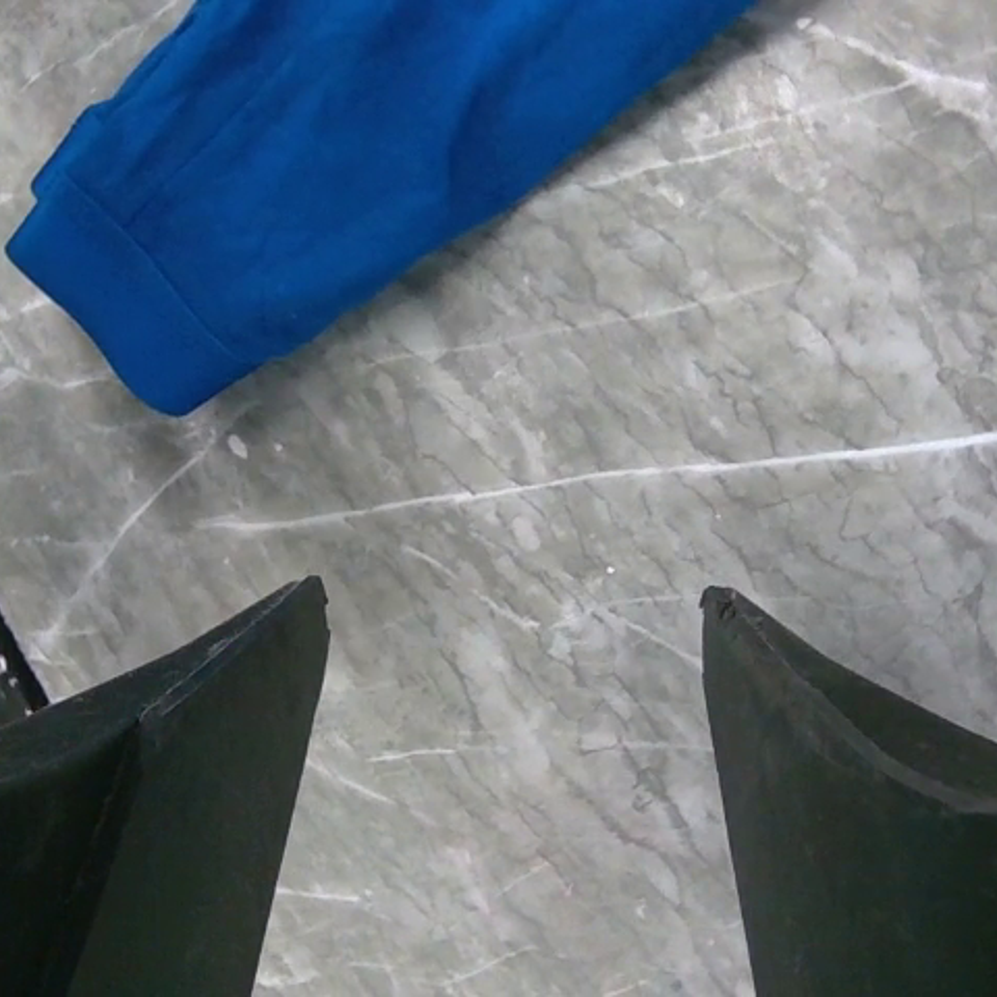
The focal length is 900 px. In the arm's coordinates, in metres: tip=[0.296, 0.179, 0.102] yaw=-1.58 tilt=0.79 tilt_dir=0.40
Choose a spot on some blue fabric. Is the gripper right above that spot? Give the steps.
Blue fabric: pixel (327, 129)
Where the gripper would land: (653, 512)
Error right in the image ≈ -0.079 m
Error up in the image ≈ 0.095 m
Image right, in the arm's axes = (cos(yaw), sin(yaw)) = (cos(-1.58), sin(-1.58)) = (-0.009, -1.000)
Image up, in the arm's axes = (-sin(yaw), cos(yaw)) = (1.000, -0.009)
Move = error right × image right + error up × image up = -0.079 × (-0.009, -1.000) + 0.095 × (1.000, -0.009) = (0.096, 0.078) m
New position = tip + move = (0.296, 0.179) + (0.096, 0.078) = (0.392, 0.257) m
Distance to move = √(0.096² + 0.078²) = 0.124 m
Lined up (within 0.02 m)? 0.124 ≥ 0.02, so no
